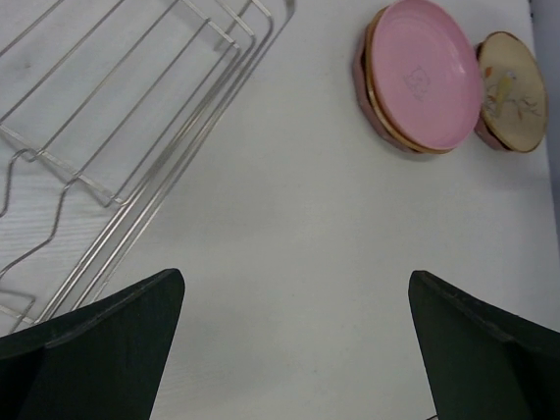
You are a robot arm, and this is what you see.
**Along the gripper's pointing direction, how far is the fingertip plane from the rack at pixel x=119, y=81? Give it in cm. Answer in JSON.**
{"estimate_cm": 23.3}

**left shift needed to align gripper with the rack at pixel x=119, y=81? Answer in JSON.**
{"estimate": true}

